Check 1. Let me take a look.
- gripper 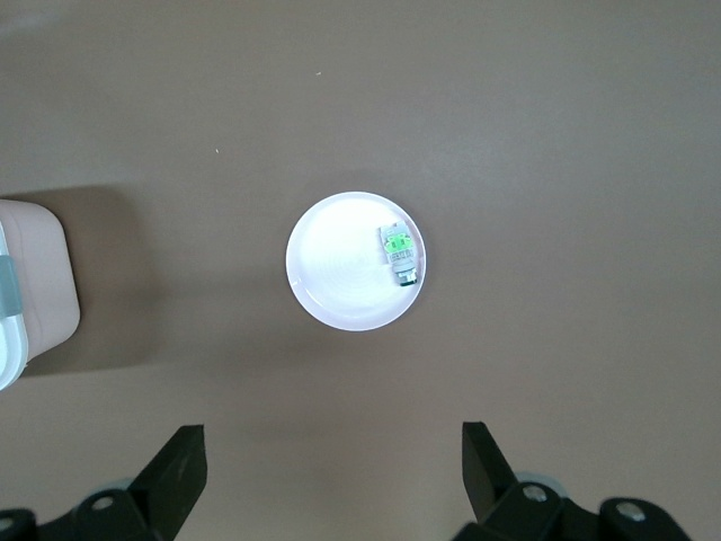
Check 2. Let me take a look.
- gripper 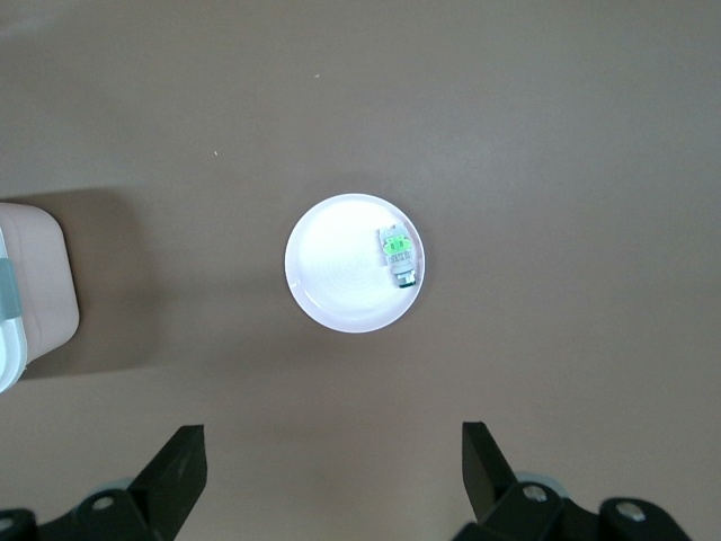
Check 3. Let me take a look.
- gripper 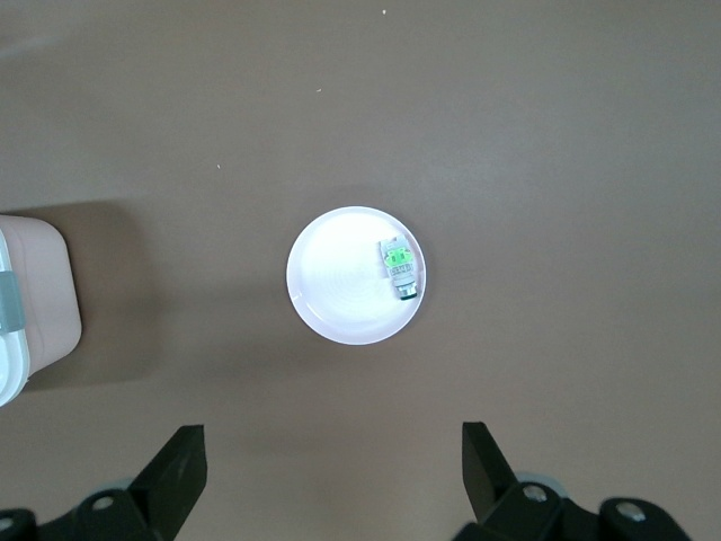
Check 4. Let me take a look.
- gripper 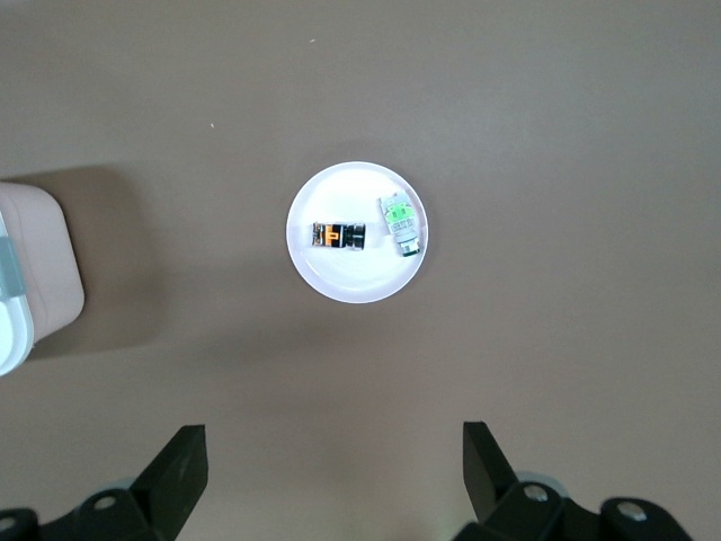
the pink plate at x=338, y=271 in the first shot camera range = 23 inches
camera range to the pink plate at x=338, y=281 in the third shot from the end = 23 inches
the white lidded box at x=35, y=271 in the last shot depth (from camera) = 20 inches
